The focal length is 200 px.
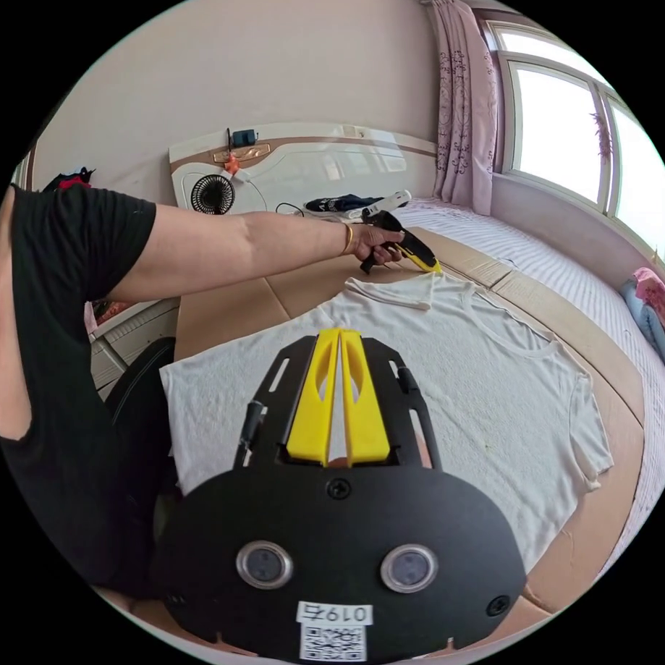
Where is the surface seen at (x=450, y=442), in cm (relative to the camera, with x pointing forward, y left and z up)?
(26.0, -18.5, -17.1)

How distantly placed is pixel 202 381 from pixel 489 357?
63.2 centimetres

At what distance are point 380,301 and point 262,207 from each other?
1298 mm

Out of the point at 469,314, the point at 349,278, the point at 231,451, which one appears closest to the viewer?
the point at 231,451

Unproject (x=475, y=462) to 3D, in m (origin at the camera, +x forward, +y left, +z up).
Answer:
(0.228, -0.220, -0.198)

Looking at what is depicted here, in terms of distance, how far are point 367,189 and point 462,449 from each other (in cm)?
207.0

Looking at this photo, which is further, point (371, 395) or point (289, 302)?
point (289, 302)

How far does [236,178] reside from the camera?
108.5 cm

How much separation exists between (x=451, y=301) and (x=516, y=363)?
0.242m

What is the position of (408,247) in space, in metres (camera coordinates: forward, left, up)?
(0.518, -0.211, 0.238)

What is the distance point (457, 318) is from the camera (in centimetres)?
46.4

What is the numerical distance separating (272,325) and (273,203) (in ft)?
4.197

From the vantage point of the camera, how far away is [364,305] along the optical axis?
50.6 cm

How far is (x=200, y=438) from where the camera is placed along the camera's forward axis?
0.977ft

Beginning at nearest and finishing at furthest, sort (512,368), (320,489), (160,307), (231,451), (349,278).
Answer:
1. (320,489)
2. (231,451)
3. (512,368)
4. (349,278)
5. (160,307)

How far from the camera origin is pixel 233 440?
0.296 meters

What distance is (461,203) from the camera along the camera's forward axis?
73.00 inches

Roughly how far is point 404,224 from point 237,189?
116.5 cm

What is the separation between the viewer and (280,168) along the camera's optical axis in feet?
3.973

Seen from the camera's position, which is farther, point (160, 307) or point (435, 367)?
point (160, 307)

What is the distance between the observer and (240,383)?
0.380 metres

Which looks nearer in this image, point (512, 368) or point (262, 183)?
point (512, 368)

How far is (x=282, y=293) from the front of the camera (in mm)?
594
